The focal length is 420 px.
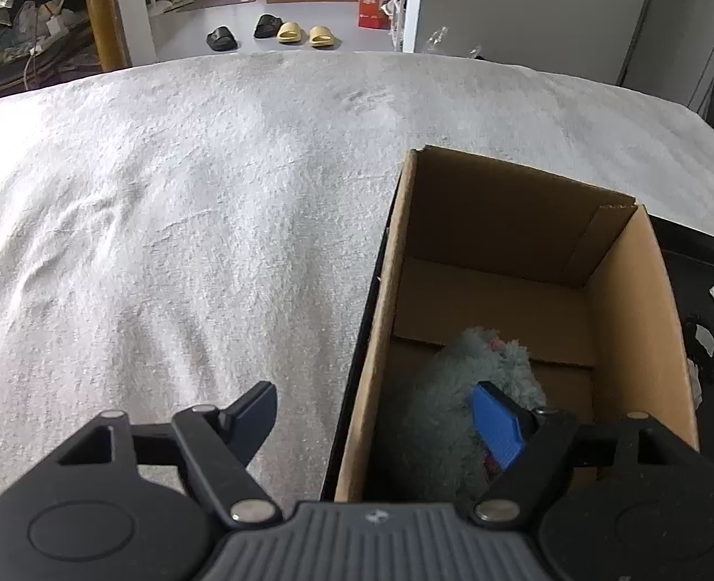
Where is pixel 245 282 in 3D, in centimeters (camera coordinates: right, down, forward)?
(-7.6, -0.5, 28.0)

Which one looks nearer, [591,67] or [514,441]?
[514,441]

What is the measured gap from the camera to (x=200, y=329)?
10.11 inches

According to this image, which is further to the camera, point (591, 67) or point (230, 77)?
point (591, 67)

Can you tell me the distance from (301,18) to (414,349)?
2125 mm

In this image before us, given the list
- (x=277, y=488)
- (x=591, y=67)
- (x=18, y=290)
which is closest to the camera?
(x=277, y=488)

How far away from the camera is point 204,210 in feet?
1.083

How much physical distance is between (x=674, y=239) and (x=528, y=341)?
0.651ft

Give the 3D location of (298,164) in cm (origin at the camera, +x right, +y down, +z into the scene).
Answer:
(-5.4, -11.4, 36.8)

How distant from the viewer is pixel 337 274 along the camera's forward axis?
28.7 centimetres

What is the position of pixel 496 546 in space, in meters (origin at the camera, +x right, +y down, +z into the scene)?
(0.019, 0.037, 0.049)

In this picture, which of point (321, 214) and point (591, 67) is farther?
point (591, 67)

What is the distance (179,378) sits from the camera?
9.29 inches

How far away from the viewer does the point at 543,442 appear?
0.078m

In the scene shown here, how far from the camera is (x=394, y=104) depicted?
447mm

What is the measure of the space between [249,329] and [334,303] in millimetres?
58

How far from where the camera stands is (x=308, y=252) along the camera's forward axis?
0.978ft

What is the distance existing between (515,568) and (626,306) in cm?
20.7

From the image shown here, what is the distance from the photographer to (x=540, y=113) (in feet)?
1.486

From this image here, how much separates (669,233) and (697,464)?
32.1 centimetres

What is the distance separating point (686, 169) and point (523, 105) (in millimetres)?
238

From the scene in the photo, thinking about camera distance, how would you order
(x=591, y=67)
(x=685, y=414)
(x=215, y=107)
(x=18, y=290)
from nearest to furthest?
(x=685, y=414), (x=18, y=290), (x=215, y=107), (x=591, y=67)

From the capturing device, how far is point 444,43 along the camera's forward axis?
1.212m
